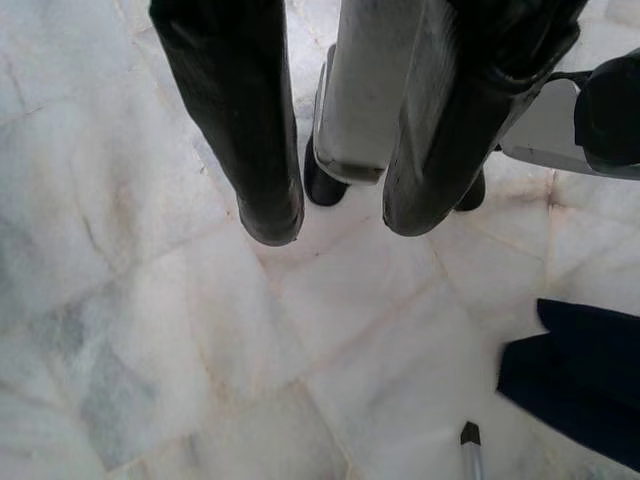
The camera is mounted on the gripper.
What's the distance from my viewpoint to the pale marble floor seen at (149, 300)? 24.1 in.
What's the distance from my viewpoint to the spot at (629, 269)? 26.0 in.
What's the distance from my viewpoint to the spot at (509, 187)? 25.3 in.
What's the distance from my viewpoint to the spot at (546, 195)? 25.5 in.
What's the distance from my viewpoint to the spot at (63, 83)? 23.7 in.
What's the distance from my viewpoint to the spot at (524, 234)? 25.4 in.
